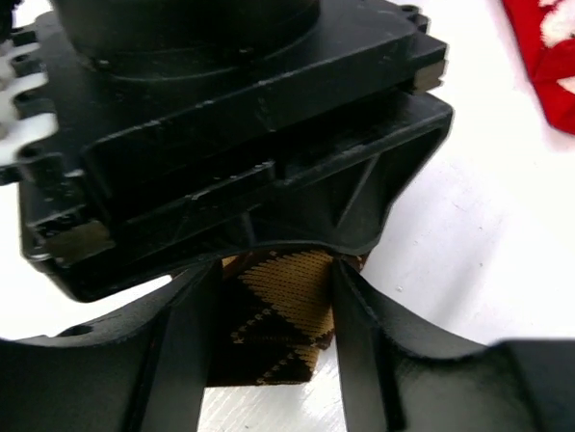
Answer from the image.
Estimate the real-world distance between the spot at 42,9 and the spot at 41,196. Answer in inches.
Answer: about 8.1 in
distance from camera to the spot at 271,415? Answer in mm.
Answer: about 184 mm
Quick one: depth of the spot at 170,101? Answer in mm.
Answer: about 63 mm
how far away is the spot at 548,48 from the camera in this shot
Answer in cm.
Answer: about 19.6 cm
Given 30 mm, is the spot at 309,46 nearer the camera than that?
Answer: no
